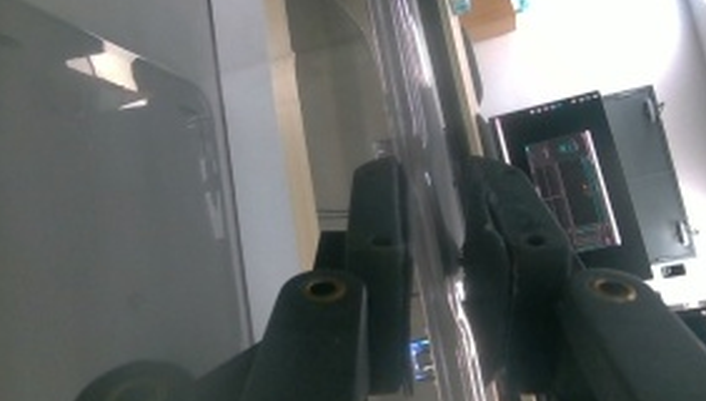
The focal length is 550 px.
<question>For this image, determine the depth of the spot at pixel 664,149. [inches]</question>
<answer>roughly 142.7 inches</answer>
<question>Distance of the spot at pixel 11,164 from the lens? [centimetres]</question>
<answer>roughly 18.4 centimetres</answer>
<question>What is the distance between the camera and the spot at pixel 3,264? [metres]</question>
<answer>roughly 0.174 metres</answer>
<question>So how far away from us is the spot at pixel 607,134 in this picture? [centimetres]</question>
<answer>roughly 164.9 centimetres</answer>
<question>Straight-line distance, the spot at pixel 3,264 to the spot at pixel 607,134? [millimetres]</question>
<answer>roughly 1745 millimetres</answer>
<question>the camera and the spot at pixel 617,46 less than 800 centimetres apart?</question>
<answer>yes</answer>
